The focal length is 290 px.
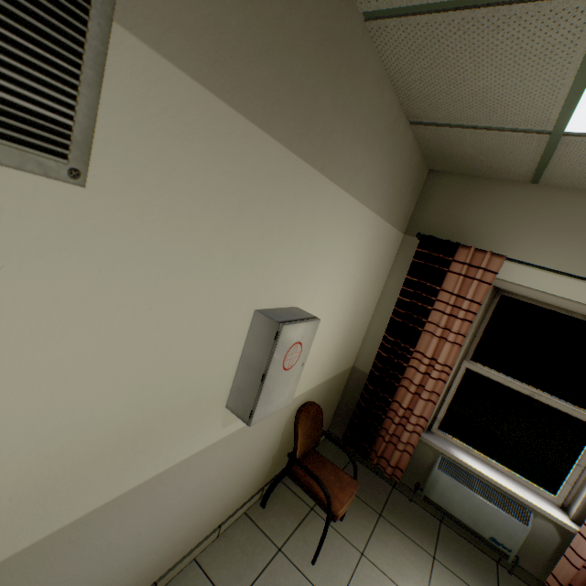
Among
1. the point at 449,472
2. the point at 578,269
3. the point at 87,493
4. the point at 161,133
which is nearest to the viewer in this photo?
the point at 161,133

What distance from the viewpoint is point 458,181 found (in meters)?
2.89

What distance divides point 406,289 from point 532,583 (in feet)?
9.11

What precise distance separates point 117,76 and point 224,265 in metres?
0.68

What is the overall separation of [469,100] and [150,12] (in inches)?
68.2

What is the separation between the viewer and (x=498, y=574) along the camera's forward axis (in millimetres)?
2588

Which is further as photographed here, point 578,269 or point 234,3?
point 578,269

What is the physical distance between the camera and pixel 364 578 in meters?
2.21

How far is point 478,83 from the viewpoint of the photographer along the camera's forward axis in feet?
5.04

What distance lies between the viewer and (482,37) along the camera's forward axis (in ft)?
4.10

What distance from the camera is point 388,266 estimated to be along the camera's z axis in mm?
3170

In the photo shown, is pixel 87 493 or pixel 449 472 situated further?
pixel 449 472

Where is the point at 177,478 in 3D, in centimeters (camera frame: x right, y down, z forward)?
(-60, 97, 153)

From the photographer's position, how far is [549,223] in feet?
8.25

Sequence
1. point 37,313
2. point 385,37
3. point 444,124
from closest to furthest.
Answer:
point 37,313
point 385,37
point 444,124

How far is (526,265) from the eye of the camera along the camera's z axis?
2.60 m

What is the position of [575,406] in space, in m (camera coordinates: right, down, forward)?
(2.45, 0.99, 2.54)

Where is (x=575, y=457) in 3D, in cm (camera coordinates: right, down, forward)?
(243, 141, 252)

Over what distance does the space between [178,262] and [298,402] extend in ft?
6.13

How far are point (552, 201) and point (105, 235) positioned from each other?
3279 millimetres

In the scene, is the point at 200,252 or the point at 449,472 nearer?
the point at 200,252

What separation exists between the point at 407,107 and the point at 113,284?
2107mm

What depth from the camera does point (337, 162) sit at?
1635 millimetres
